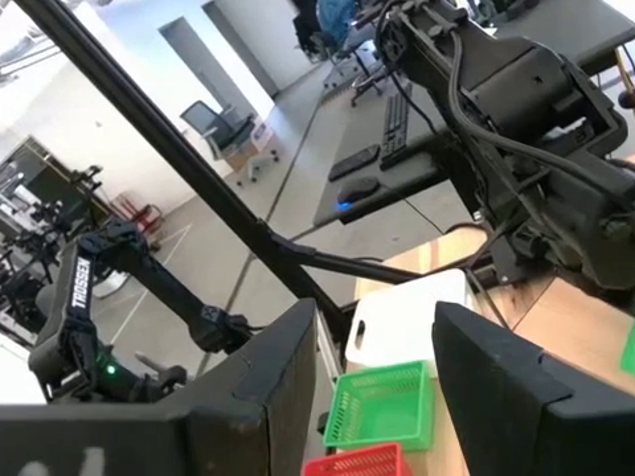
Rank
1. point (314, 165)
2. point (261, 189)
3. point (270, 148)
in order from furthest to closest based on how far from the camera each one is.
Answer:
point (270, 148)
point (261, 189)
point (314, 165)

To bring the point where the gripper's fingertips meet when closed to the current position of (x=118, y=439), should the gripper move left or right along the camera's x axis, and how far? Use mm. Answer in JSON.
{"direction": "left", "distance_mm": 32}

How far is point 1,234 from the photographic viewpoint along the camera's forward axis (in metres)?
4.788

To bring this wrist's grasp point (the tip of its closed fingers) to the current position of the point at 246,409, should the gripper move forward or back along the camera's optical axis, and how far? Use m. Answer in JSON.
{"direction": "back", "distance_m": 0.052}

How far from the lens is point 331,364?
747 mm

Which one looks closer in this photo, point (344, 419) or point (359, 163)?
point (344, 419)

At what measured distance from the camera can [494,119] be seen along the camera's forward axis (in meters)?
0.290

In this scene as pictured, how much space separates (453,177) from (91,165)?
5.327m

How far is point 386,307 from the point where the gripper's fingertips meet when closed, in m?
0.601

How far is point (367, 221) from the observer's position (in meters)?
2.903

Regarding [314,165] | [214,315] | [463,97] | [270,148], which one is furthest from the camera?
[270,148]

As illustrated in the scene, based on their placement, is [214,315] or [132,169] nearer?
[214,315]

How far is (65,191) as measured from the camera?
5149 millimetres

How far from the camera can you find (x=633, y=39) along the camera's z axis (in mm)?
714

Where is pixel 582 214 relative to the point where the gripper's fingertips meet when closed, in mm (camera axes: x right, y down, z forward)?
(157, -35, 161)

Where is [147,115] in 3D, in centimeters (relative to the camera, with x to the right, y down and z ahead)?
(-22.4, -16.2, 57.9)

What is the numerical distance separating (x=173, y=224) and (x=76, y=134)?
1.544 m

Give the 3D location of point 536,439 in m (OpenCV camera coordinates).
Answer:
(0.032, 0.030, 0.061)

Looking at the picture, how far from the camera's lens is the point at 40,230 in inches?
189.86

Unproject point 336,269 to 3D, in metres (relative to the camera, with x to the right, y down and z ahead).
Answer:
(0.033, 0.051, 0.706)

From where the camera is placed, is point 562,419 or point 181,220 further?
point 181,220

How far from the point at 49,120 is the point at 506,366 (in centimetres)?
603.1

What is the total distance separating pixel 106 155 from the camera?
5369 millimetres

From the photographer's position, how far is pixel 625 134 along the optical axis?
0.272 metres

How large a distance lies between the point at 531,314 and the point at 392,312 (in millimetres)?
210

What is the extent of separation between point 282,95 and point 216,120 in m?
1.418

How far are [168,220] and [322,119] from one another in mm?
2588
